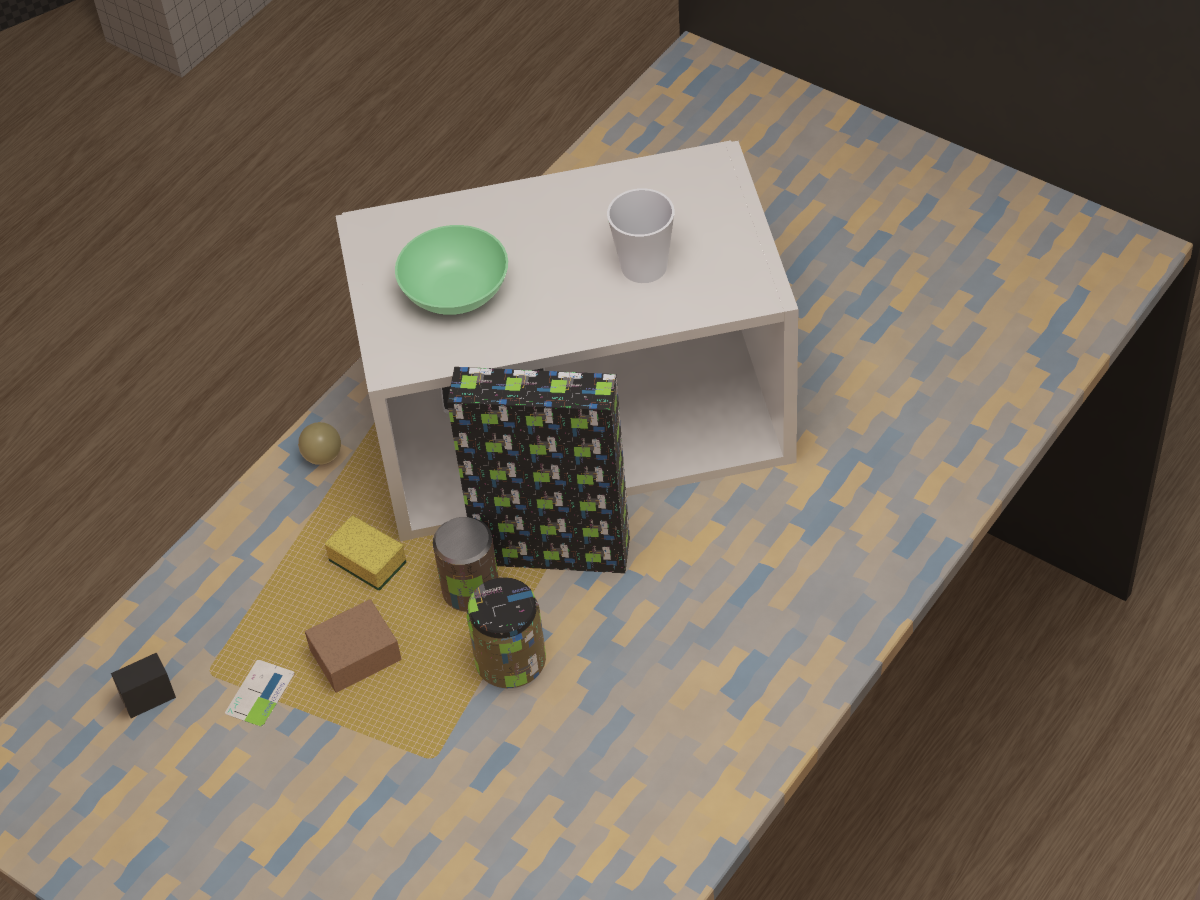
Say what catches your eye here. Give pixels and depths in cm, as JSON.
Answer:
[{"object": "card", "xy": [259, 693], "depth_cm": 281.8}, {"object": "sponge", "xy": [365, 552], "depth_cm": 289.8}]

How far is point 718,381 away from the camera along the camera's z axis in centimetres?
307.1

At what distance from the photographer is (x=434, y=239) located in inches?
111.40

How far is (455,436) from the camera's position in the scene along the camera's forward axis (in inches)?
107.06

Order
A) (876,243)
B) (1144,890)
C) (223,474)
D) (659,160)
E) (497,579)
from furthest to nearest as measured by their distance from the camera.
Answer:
(223,474) > (1144,890) > (876,243) > (659,160) > (497,579)

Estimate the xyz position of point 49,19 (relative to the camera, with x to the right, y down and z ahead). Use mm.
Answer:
(-1214, -949, 5009)

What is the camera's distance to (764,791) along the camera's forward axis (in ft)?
8.824

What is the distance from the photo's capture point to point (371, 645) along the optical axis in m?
2.801

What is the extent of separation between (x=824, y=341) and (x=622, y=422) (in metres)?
0.315

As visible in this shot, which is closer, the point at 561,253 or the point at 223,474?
the point at 561,253

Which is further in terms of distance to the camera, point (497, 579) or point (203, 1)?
point (203, 1)

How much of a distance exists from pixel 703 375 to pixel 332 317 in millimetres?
1479

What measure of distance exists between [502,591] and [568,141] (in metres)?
2.084

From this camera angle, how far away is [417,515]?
2.958m

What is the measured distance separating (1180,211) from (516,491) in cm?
106.3

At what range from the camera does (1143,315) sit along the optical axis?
3.140 meters

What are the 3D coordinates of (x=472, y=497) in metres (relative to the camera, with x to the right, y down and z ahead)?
(-0.158, 0.059, 2.810)

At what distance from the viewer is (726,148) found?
294.9 centimetres
